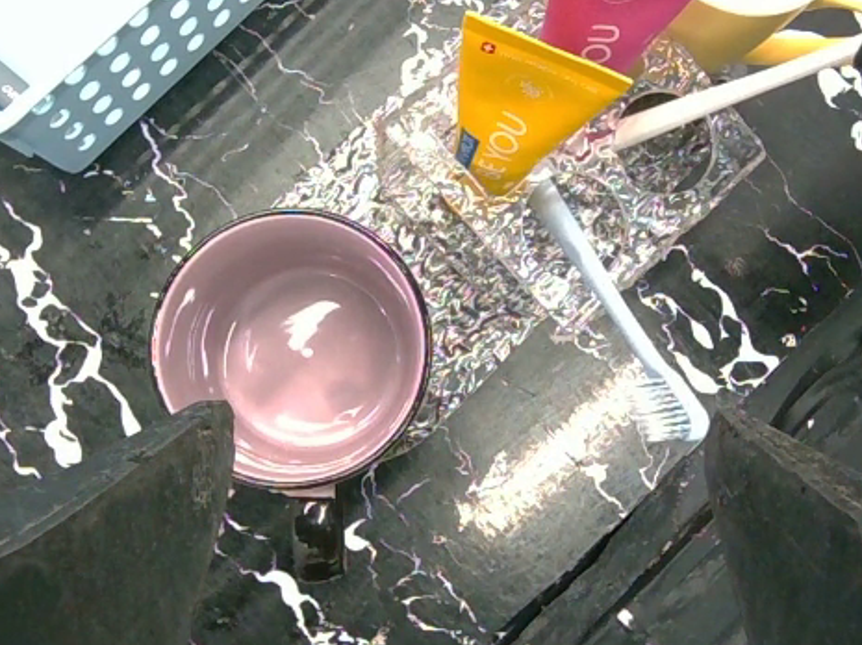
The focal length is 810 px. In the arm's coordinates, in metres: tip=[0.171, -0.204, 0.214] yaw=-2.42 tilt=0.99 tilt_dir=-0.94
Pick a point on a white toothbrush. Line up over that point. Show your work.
White toothbrush: at (670, 414)
Where the gripper would land: (412, 420)
Error right in the picture ≈ 0.115 m
Error up in the picture ≈ 0.002 m
Picture right, in the arm's axes = (cos(yaw), sin(yaw)) = (cos(-2.42), sin(-2.42)) = (-0.751, -0.661)
Picture up, in the arm's axes = (-sin(yaw), cos(yaw)) = (0.661, -0.751)
Move = error right × picture right + error up × picture up = 0.115 × (-0.751, -0.661) + 0.002 × (0.661, -0.751) = (-0.085, -0.078) m
Target = tip + move = (0.171, -0.204) + (-0.085, -0.078) = (0.086, -0.282) m
Length of the move = √((-0.085)² + (-0.078)²) = 0.115 m
Already lined up (within 0.02 m)? 0.115 ≥ 0.02, so no
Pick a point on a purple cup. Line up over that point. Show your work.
Purple cup: at (293, 338)
Where the gripper would land: (412, 420)
Error right in the picture ≈ -0.050 m
Error up in the picture ≈ 0.033 m
Picture right, in the arm's axes = (cos(yaw), sin(yaw)) = (cos(-2.42), sin(-2.42)) = (-0.751, -0.661)
Picture up, in the arm's axes = (-sin(yaw), cos(yaw)) = (0.661, -0.751)
Move = error right × picture right + error up × picture up = -0.050 × (-0.751, -0.661) + 0.033 × (0.661, -0.751) = (0.059, 0.008) m
Target = tip + move = (0.171, -0.204) + (0.059, 0.008) = (0.230, -0.196) m
Length of the move = √(0.059² + 0.008²) = 0.060 m
Already lined up (within 0.02 m)? 0.060 ≥ 0.02, so no
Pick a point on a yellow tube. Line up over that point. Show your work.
Yellow tube: at (534, 89)
Where the gripper would land: (412, 420)
Error right in the picture ≈ 0.026 m
Error up in the picture ≈ 0.092 m
Picture right, in the arm's axes = (cos(yaw), sin(yaw)) = (cos(-2.42), sin(-2.42)) = (-0.751, -0.661)
Picture up, in the arm's axes = (-sin(yaw), cos(yaw)) = (0.661, -0.751)
Move = error right × picture right + error up × picture up = 0.026 × (-0.751, -0.661) + 0.092 × (0.661, -0.751) = (0.041, -0.086) m
Target = tip + move = (0.171, -0.204) + (0.041, -0.086) = (0.212, -0.290) m
Length of the move = √(0.041² + (-0.086)²) = 0.095 m
Already lined up (within 0.02 m)? 0.095 ≥ 0.02, so no
